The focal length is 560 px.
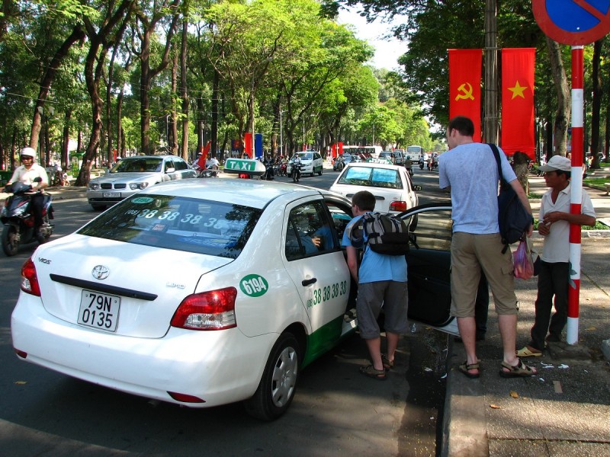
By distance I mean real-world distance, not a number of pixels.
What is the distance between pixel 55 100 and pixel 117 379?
3866 centimetres

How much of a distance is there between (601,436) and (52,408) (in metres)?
3.52

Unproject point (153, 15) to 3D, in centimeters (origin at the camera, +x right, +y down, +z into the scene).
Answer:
(-694, -978, 2562)

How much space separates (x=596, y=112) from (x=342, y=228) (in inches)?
1345

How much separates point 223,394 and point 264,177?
33836mm

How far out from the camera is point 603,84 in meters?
41.5

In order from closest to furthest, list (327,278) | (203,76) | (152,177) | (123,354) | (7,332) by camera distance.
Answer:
(123,354)
(327,278)
(7,332)
(152,177)
(203,76)

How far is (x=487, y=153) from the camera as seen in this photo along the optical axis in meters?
4.09

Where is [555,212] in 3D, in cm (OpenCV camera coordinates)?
(198, -12, 441)

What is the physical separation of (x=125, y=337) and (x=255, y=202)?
1369mm

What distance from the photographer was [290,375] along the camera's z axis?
3873 millimetres

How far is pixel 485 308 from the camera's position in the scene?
5.28m

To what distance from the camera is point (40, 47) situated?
1168 inches

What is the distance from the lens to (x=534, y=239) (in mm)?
10969

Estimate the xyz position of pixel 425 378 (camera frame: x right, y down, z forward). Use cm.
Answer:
(104, 130, 481)

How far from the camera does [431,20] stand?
1809 centimetres

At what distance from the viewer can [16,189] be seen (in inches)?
352

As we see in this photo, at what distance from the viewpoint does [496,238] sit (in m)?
4.08

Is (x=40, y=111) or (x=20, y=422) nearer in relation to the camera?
(x=20, y=422)

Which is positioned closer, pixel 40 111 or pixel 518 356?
pixel 518 356

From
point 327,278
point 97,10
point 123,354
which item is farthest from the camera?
point 97,10

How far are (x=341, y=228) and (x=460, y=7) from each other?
1496 centimetres

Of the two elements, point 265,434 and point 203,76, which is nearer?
point 265,434
